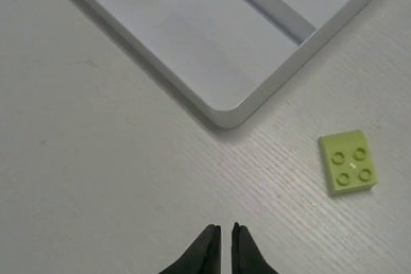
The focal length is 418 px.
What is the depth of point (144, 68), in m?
0.350
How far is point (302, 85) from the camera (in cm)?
34.0
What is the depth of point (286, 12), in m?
0.349
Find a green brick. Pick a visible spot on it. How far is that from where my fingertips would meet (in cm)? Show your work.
Where the fingertips would meet: at (227, 235), depth ~ 14.9 cm
Green brick: at (349, 163), depth ~ 30.4 cm
Forward = object depth - fingertip depth = 30.4 - 14.9 = 15.5 cm
Right of the fingertips ~ 8.3 cm
Down from the fingertips ~ -3.6 cm
Distance = sqrt(forward**2 + right**2 + down**2) = sqrt(15.5**2 + 8.3**2 + (-3.6)**2) = 17.9 cm
